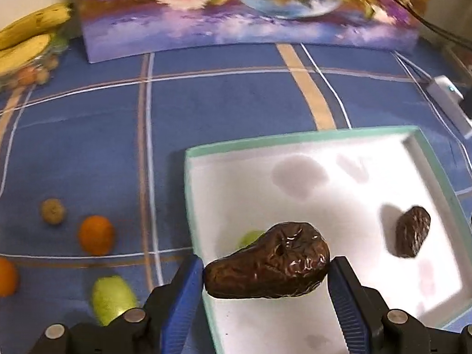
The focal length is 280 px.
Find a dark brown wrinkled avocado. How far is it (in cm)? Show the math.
Location: (287, 261)
Edge pixels: (206, 266), (329, 256)
Size in pixels = sqrt((329 - 206)^2 + (266 - 256)^2) = 123 px
Physical size ≈ 5.3 cm
Depth = focal length * physical size / size in pixels = 280 * 5.3 / 123 = 12.1 cm
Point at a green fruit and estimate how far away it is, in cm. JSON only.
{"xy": [112, 295], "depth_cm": 18.7}
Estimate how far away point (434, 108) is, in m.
0.408
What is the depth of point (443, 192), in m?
0.302
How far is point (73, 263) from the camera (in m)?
0.218
